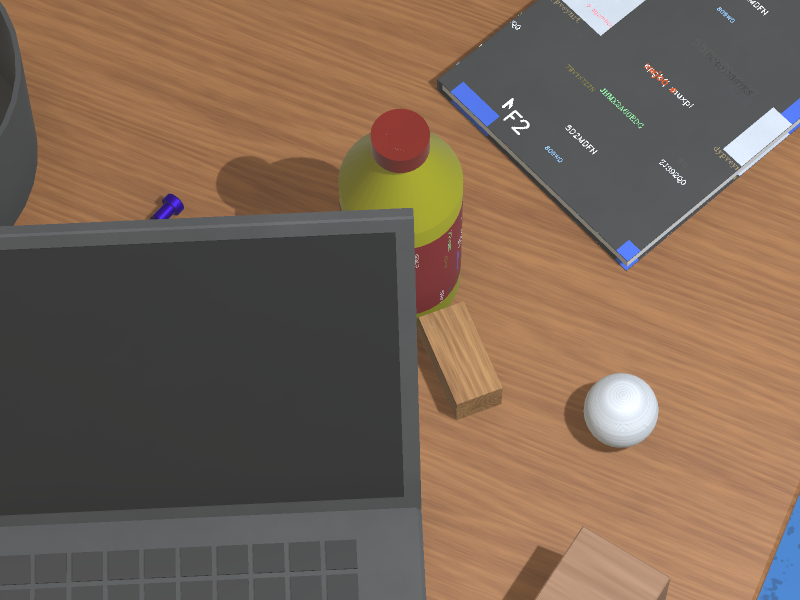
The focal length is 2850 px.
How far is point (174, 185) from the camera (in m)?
1.605
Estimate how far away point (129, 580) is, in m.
1.490
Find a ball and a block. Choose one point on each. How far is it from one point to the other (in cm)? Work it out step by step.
Ball: pixel (621, 410), depth: about 150.2 cm
Block: pixel (460, 360), depth: about 153.3 cm
Gap across the image: about 8.8 cm
Depth gap = 153.3 - 150.2 = 3.1 cm
Distance = sqrt(gap across the image^2 + depth gap^2) = sqrt(8.8^2 + 3.1^2) = 9.3 cm
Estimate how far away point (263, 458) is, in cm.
147.6
